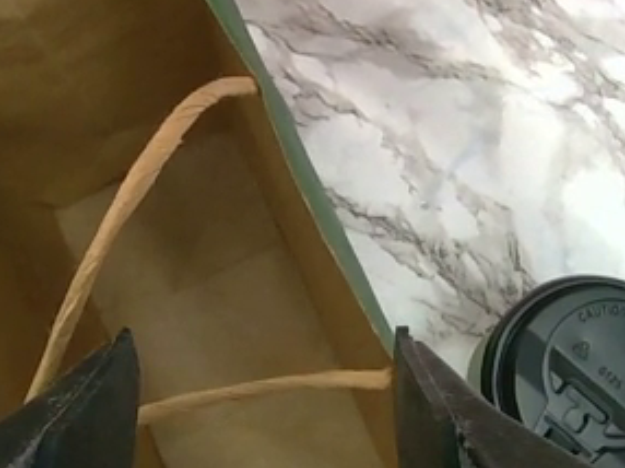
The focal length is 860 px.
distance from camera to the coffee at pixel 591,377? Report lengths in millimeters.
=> Somewhere near 343 mm.
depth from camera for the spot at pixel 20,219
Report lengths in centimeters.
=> Approximately 36.4 cm.
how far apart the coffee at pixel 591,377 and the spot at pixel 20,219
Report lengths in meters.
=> They're about 0.245 m apart.
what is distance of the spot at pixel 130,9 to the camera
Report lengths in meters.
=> Around 0.270 m.
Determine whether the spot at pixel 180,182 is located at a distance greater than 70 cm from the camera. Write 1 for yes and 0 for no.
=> 0
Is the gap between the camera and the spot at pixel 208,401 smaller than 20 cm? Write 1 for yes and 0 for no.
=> 0
